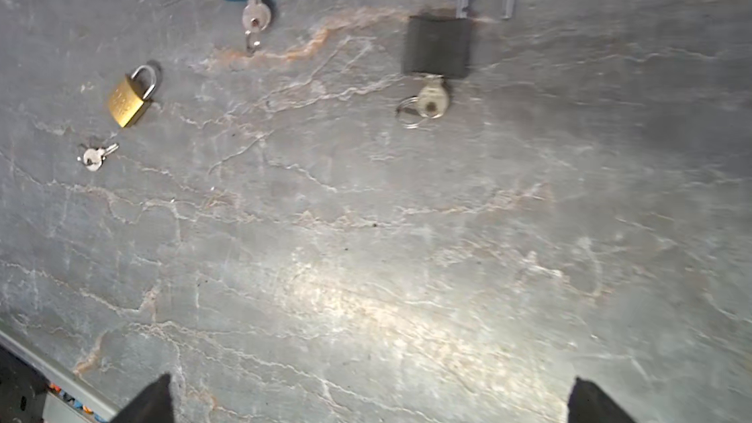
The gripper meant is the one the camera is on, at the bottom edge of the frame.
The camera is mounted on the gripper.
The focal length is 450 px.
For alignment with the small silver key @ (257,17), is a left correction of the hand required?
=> Yes.
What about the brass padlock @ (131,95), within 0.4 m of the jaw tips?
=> Yes.
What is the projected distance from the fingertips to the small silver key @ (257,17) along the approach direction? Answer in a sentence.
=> The forward distance from the fingertips along the gripper's axis to the small silver key @ (257,17) is 21 cm.
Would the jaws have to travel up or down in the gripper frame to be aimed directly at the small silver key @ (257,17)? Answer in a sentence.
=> To aim directly at the small silver key @ (257,17), the end effector must shift, in its own frame, up.
